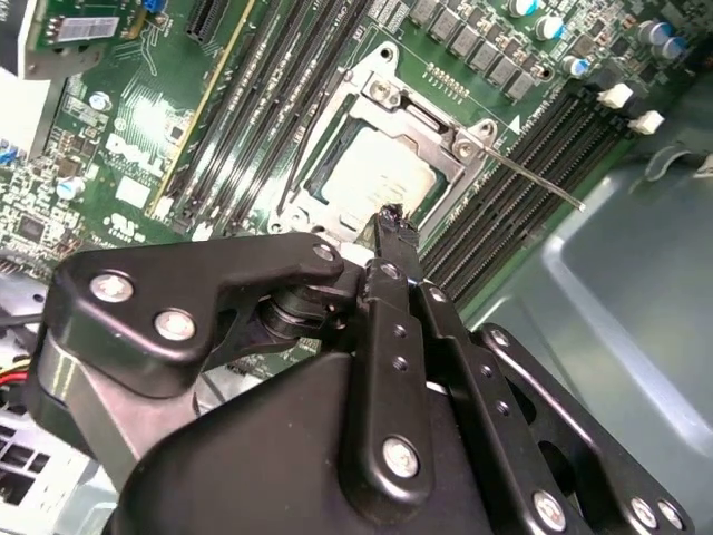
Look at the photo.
Depth estimate for the spot at pixel <293, 66>, please.
Answer:
7.2 inches
I want the depth gap: how far behind the spot at pixel <358, 304> is the spot at pixel <458, 116>?
Answer:
3.4 inches
Which object has the greater depth, the spot at pixel <45, 266> or the spot at pixel <211, 284>?
Answer:
the spot at pixel <45, 266>
how far away is the spot at pixel <412, 180> from the camera in this shot
Answer:
7.9 inches
What's the distance from my viewpoint to the spot at pixel <364, 110>?
Answer:
7.4 inches
how far between the spot at pixel <293, 66> and the spot at pixel <412, 180>
Answer:
2.8 inches
